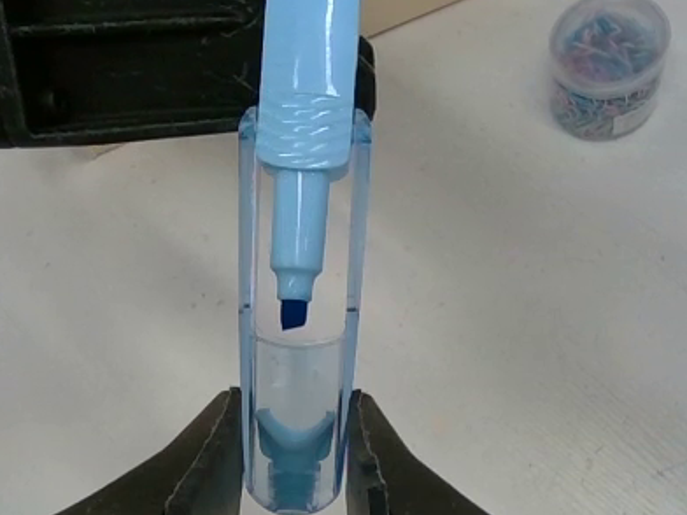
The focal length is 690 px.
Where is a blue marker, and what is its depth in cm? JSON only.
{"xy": [312, 18], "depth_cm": 12.9}
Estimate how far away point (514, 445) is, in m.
0.361
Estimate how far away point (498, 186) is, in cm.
40.4
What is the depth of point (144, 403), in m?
0.432
